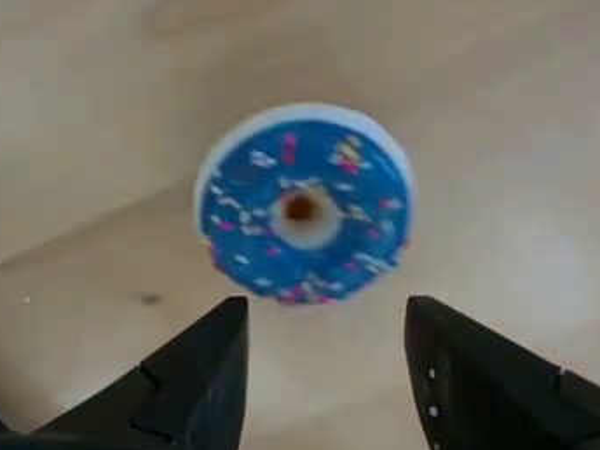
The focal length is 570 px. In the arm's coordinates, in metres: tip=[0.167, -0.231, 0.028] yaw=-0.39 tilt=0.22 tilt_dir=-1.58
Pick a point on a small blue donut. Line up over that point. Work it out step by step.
Small blue donut: pixel (306, 173)
Spot straight below the gripper: (291, 243)
Gap right in the picture ≈ 0.002 m
Gap up in the picture ≈ 0.018 m
Picture right, in the arm's axes = (cos(yaw), sin(yaw)) = (cos(-0.39), sin(-0.39)) = (0.925, -0.380)
Picture up, in the arm's axes = (-sin(yaw), cos(yaw)) = (0.380, 0.925)
Move = gap right × picture right + gap up × picture up = 0.002 × (0.925, -0.380) + 0.018 × (0.380, 0.925) = (0.009, 0.016) m
Goal = tip + move = (0.167, -0.231) + (0.009, 0.016) = (0.176, -0.215) m
Length of the move = √(0.009² + 0.016²) = 0.018 m
Lined up already (within 0.02 m)? 0.018 < 0.02, so yes
